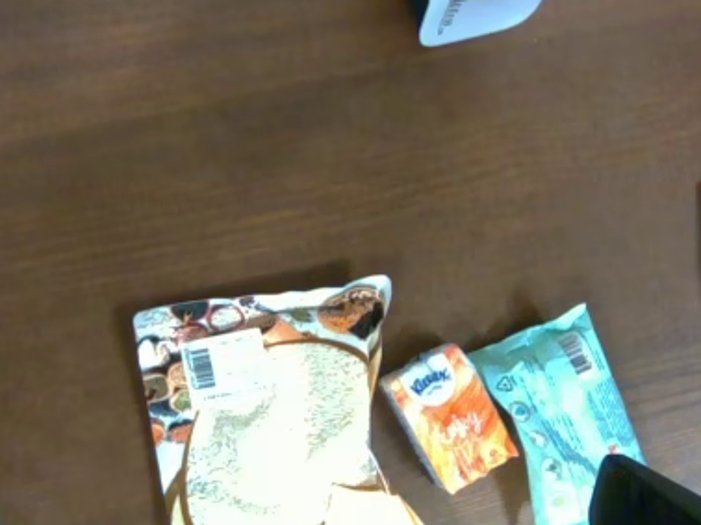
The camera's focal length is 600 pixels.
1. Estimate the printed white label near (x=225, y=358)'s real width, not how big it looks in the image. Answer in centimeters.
Best guess: 5 centimeters.
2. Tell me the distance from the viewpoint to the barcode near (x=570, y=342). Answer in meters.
The depth is 0.36 meters.
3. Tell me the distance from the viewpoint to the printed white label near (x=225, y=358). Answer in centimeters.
36 centimeters or so.
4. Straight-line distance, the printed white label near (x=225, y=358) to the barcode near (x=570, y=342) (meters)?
0.21 meters or so.
